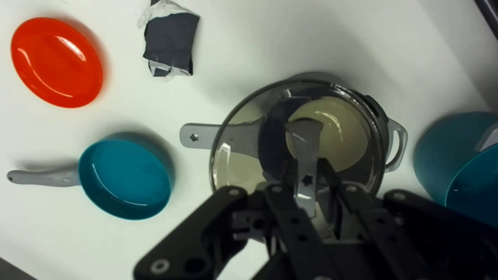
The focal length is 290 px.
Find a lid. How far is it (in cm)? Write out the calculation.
Pixel: (253, 152)
Opposite edges: (216, 136), (379, 135)
Size in pixels = sqrt((379 - 216)^2 + (136 - 135)^2) = 163 px
Real size: about 10.6 cm
Depth = focal length * real size / size in pixels = 290 * 10.6 / 163 = 18.9 cm
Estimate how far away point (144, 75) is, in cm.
31.5
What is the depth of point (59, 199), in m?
0.399
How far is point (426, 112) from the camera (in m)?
0.313
